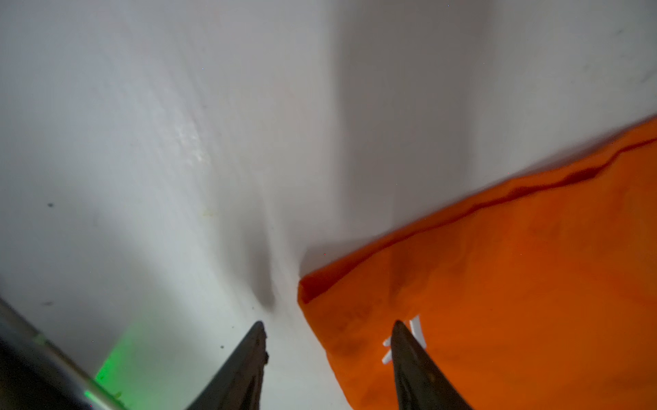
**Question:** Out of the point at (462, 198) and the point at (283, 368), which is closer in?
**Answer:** point at (462, 198)

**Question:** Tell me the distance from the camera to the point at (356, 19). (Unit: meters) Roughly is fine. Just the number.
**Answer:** 0.07

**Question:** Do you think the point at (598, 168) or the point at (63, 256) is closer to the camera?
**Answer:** point at (63, 256)

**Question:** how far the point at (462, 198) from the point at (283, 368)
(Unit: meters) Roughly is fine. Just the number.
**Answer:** 0.12

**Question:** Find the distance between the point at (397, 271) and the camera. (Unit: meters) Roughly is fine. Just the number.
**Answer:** 0.11

